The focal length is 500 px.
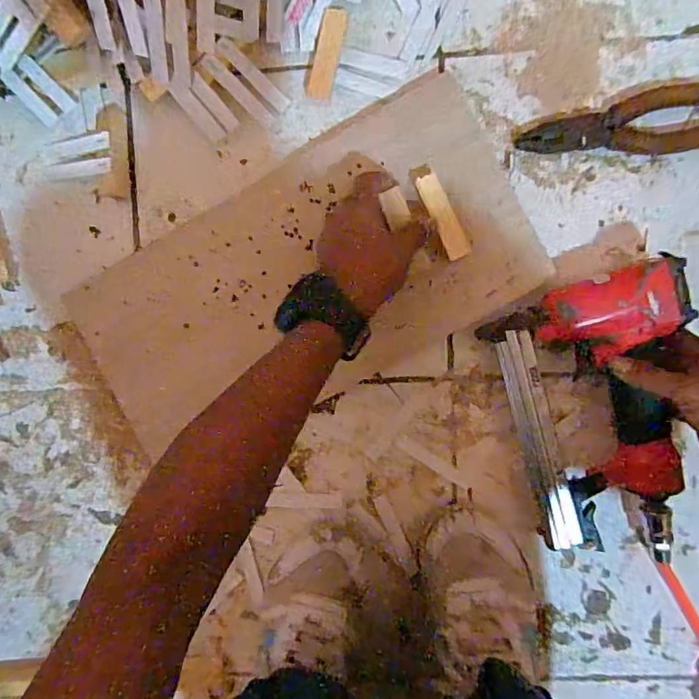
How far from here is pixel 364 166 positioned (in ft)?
1.478

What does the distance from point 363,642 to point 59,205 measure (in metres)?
0.500

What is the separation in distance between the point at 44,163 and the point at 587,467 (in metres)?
0.591

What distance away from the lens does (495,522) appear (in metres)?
0.487

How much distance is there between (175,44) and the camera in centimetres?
41.6

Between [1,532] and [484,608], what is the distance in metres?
0.490

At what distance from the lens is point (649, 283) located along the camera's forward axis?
0.422 meters

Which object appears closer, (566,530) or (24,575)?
(566,530)

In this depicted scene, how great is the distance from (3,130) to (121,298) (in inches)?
7.80

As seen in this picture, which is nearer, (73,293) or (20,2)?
(20,2)

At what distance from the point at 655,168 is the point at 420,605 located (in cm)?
45.0

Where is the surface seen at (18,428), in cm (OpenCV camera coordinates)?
(-34.7, 8.2, 50.2)

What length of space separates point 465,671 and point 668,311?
335mm

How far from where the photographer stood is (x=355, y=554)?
0.470 m

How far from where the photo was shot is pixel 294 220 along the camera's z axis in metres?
0.460

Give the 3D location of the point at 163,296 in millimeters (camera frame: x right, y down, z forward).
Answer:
(-187, -53, 485)

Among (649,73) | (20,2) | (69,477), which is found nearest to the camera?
(20,2)

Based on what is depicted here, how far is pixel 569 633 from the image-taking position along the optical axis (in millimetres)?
514

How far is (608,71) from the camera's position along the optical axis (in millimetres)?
461

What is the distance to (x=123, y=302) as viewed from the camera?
0.488 meters

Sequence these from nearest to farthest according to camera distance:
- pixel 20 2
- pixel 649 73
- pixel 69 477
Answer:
pixel 20 2
pixel 649 73
pixel 69 477

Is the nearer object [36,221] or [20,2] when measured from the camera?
[20,2]

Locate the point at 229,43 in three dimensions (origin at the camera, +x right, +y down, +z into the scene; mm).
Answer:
(-107, -273, 428)
